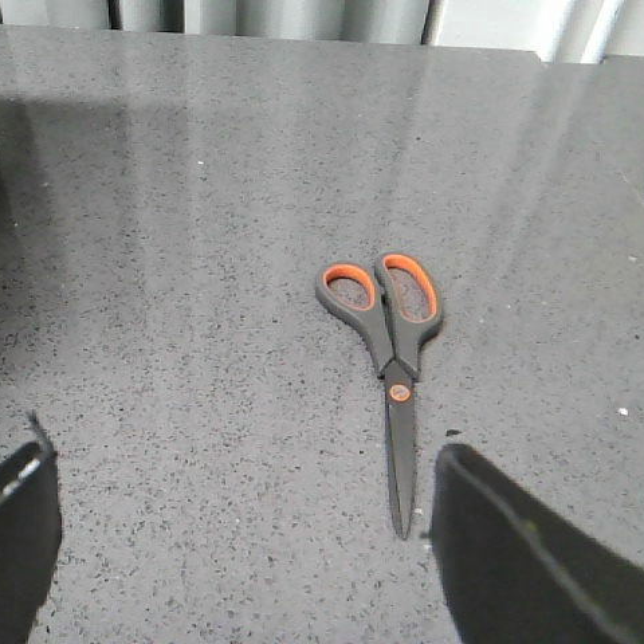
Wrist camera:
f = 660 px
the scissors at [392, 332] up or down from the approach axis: down
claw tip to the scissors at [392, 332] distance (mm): 279
